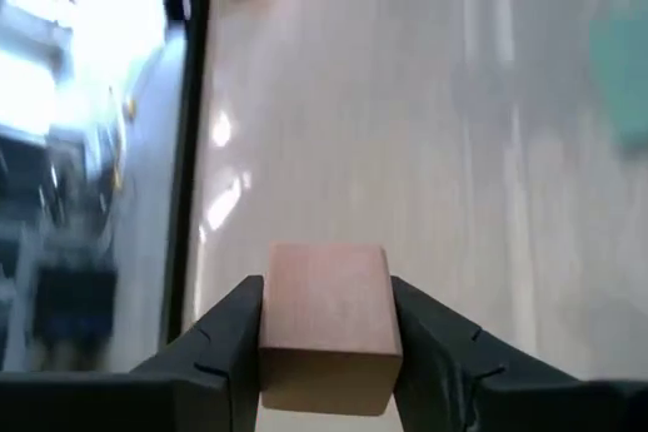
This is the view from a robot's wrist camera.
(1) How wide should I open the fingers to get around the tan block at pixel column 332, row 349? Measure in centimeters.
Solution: 2.7 centimeters or so.
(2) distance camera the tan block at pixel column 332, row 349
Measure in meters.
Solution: Maybe 0.077 meters.
